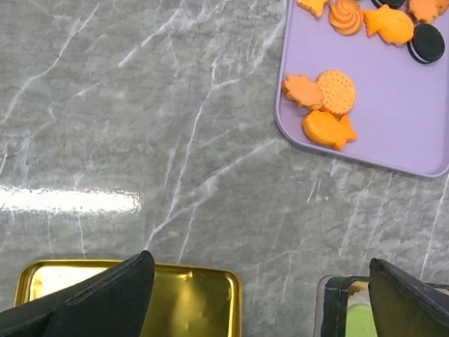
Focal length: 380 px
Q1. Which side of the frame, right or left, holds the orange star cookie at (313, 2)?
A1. right

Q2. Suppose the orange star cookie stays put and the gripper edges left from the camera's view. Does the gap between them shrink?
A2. no

